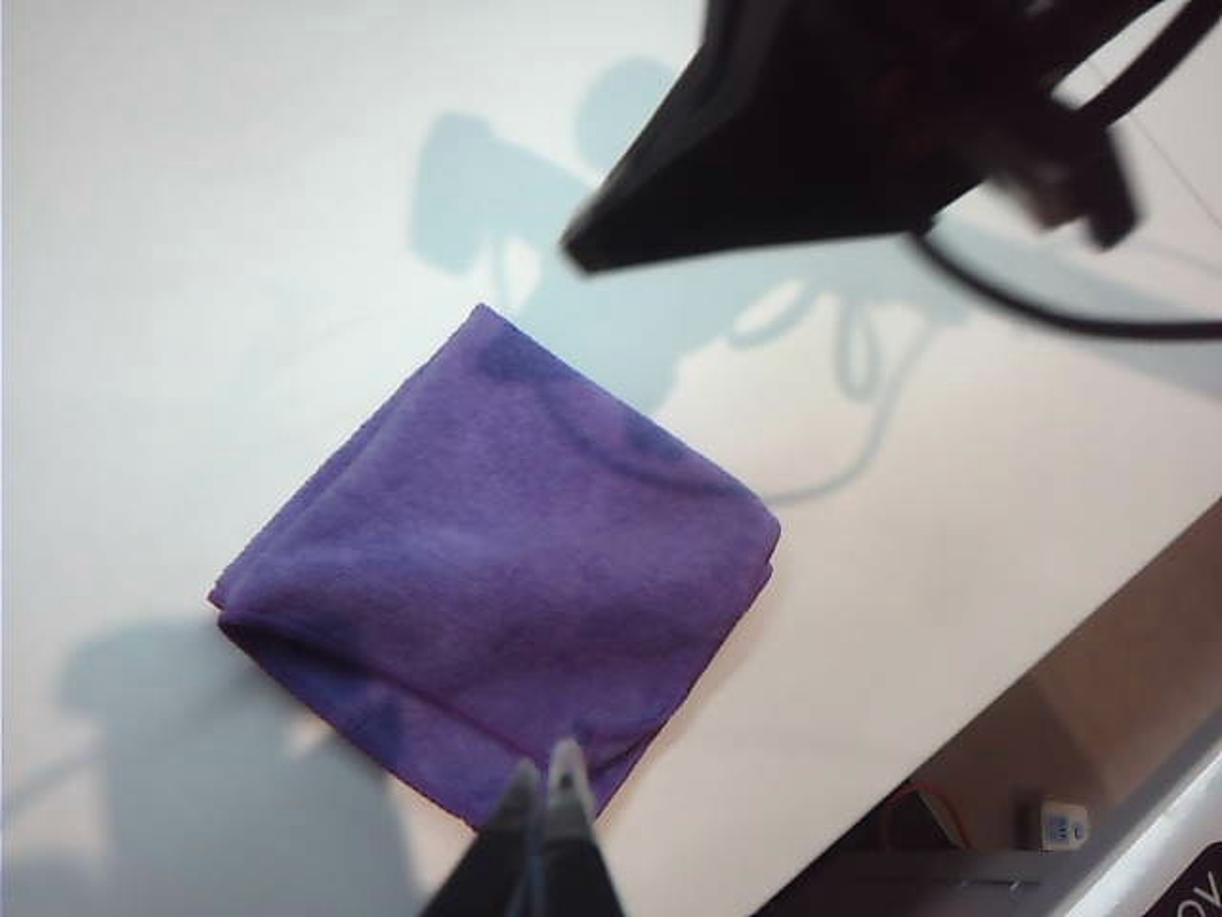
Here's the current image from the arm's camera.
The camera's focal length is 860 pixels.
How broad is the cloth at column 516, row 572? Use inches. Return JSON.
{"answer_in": 6.0}

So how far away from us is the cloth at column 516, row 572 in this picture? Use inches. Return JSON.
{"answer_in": 11.5}

